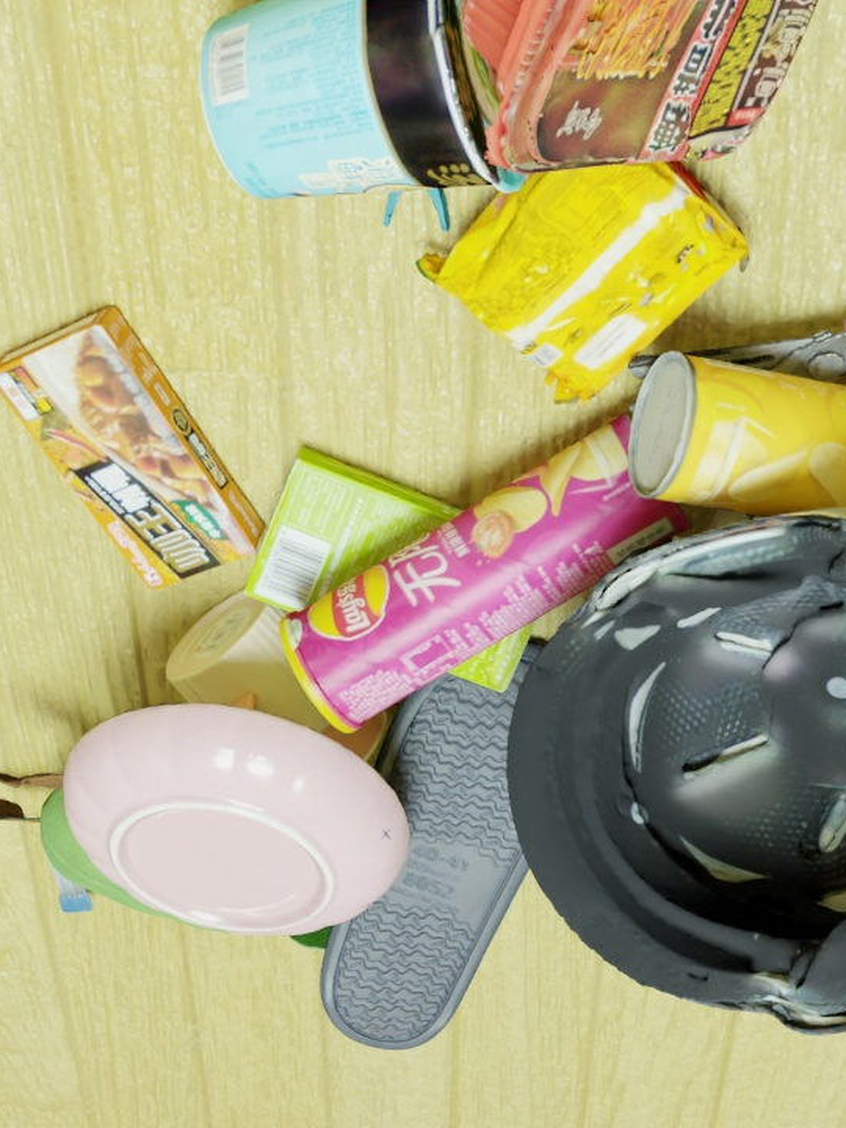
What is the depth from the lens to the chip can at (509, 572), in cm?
74.2
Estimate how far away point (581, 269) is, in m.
0.656
